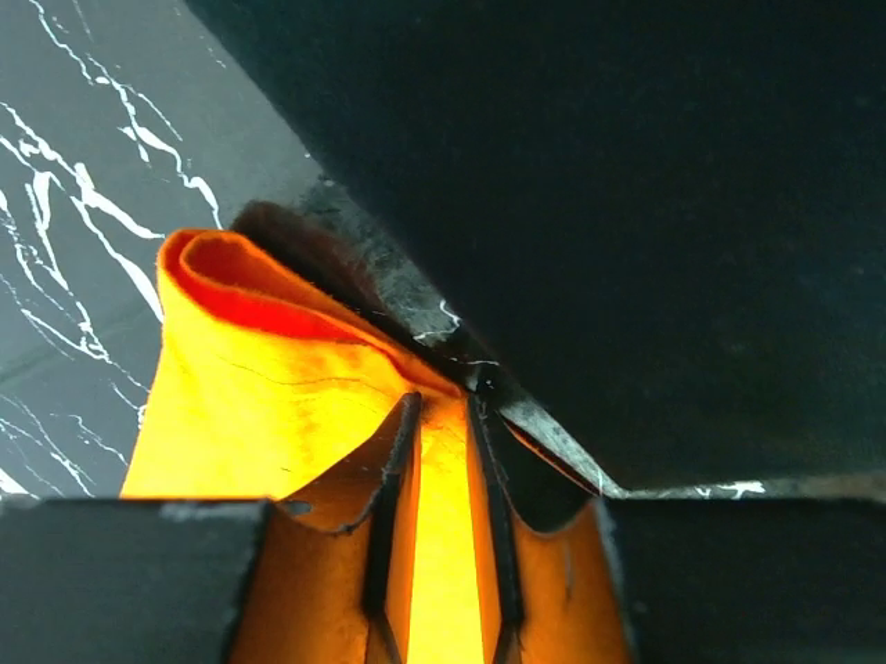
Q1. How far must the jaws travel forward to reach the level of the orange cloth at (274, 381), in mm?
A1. About 7 mm.

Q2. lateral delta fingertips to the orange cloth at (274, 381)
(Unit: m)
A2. 0.046 m left.

